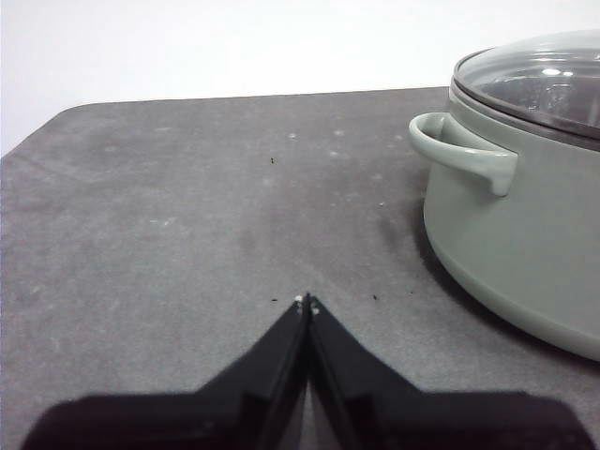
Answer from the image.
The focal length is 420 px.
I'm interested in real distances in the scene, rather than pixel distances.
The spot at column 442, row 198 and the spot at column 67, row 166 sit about 44.5 cm from each other.
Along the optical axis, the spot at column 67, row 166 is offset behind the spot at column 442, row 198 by 23.0 cm.
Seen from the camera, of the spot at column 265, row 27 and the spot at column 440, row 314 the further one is the spot at column 265, row 27.
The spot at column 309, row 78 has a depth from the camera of 74.9 cm.
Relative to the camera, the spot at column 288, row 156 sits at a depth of 52.6 cm.
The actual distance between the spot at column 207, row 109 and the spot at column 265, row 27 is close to 16.4 cm.
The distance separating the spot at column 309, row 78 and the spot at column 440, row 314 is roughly 56.5 cm.
